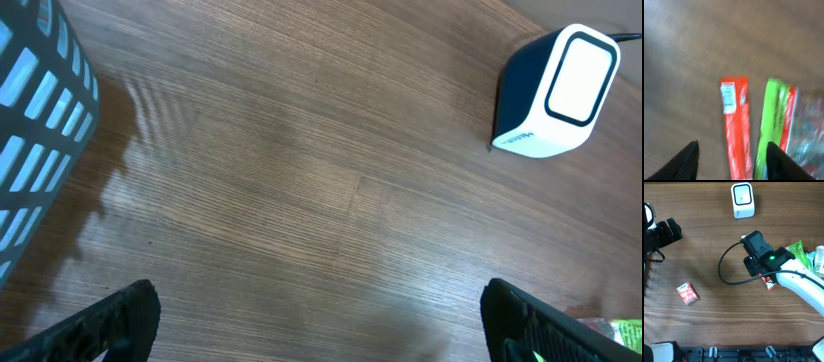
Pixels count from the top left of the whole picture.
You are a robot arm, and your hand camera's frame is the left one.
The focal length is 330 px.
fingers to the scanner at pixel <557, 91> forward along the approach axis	0.267 m.
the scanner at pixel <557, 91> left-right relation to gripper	Right.
